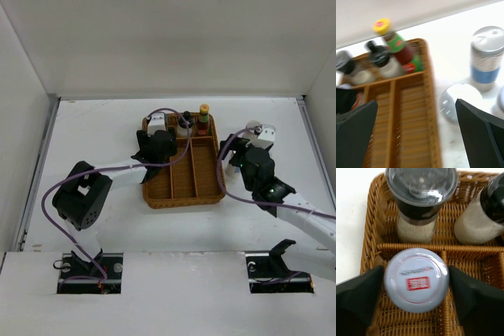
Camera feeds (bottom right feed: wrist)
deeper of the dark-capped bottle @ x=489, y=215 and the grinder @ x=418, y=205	the dark-capped bottle
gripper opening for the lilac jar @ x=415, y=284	0.062 m
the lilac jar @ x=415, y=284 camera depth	0.128 m
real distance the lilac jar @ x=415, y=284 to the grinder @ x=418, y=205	0.070 m
